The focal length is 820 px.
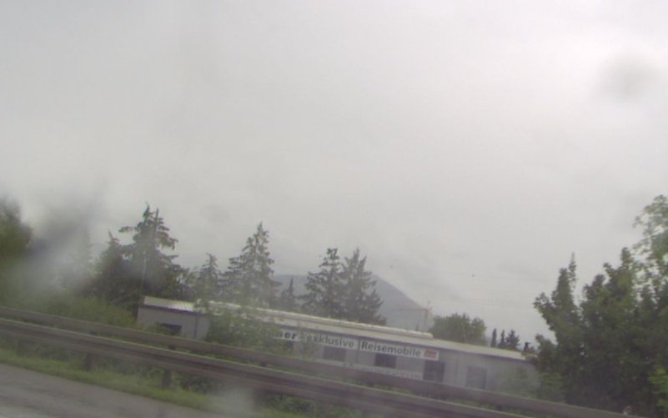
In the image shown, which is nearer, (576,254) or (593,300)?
(593,300)

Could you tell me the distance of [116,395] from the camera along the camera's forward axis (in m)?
12.5

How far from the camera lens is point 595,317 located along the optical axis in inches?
707

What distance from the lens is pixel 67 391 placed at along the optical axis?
12053mm

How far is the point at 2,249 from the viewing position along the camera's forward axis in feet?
104

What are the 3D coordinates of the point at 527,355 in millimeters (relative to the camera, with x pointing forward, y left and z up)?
(20514, -4995, -3590)

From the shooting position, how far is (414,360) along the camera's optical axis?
77.9 m

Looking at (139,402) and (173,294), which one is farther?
(173,294)

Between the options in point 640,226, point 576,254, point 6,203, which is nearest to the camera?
point 640,226

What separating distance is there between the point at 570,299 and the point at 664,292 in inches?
129

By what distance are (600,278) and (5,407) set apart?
15558mm

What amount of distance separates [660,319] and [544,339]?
5035 mm

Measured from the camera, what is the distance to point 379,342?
3050 inches

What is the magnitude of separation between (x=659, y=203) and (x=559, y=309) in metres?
4.29

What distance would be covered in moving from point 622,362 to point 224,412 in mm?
10065

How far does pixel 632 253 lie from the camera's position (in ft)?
56.4

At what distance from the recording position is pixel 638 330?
667 inches

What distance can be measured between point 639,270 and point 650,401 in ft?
9.44

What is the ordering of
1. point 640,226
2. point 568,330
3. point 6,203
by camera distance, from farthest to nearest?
point 6,203 > point 568,330 > point 640,226

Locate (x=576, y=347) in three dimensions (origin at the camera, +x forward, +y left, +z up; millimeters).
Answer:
(17788, -5468, -2950)

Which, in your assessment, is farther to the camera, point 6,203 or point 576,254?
point 6,203

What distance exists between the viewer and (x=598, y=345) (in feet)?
59.3

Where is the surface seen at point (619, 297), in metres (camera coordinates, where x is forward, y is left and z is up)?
(19.48, -7.02, -2.03)
